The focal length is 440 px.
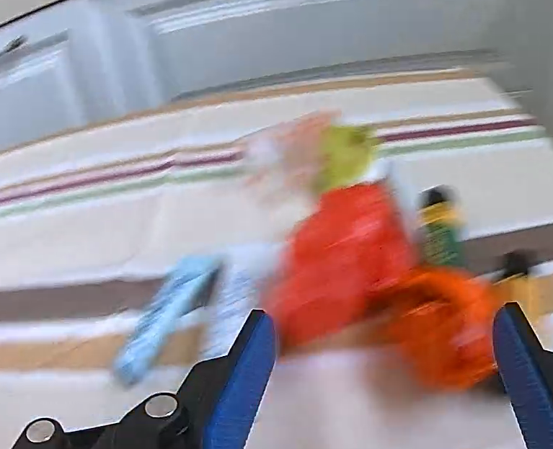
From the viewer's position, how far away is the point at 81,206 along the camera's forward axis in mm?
328

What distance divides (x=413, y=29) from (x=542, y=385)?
724mm

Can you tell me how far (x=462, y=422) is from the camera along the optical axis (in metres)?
0.154

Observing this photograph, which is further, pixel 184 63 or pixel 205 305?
pixel 184 63

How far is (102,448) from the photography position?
0.076m

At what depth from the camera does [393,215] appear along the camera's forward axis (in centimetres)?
21.7

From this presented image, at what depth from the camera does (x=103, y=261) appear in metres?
0.273

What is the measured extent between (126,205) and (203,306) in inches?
4.97

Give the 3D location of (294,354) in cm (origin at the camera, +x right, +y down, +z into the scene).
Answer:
(0.7, 6.0, 19.8)

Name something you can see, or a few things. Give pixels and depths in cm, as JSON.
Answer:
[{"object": "light blue packet", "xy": [168, 322], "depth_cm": 21.5}]

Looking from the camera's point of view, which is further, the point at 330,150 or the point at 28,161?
the point at 28,161

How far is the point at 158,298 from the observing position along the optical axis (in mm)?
225

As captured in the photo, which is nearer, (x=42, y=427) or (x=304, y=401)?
(x=42, y=427)

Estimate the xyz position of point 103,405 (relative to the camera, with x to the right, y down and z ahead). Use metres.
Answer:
(-0.089, 0.086, 0.193)

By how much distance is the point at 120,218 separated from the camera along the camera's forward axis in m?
0.306

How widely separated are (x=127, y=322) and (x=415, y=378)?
0.152m

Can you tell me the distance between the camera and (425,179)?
27.5cm

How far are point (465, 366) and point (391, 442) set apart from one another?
0.147 ft
